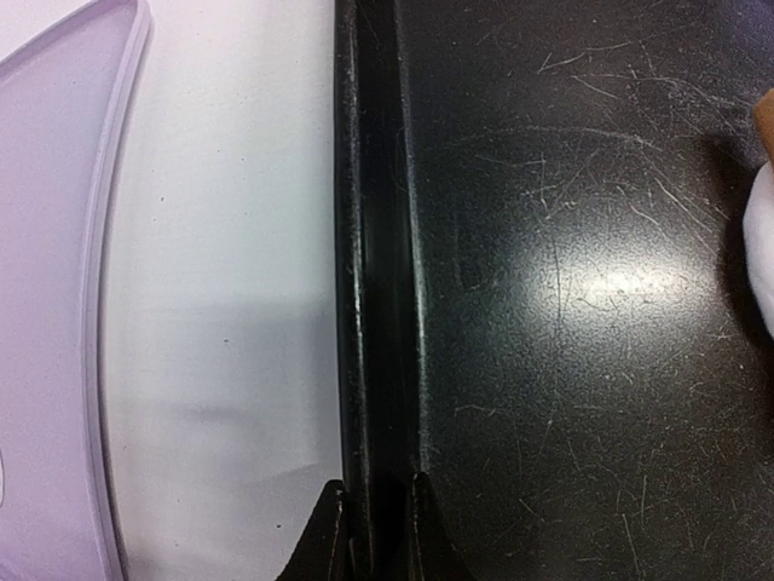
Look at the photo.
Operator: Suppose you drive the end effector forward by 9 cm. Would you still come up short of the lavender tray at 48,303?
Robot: no
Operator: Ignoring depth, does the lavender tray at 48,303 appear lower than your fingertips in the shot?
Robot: no
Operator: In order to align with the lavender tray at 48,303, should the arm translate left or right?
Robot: left
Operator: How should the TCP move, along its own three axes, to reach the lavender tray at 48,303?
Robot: left by 13.5 cm, up by 2.3 cm, forward by 5.5 cm
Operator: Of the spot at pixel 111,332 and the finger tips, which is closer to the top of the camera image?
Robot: the spot at pixel 111,332
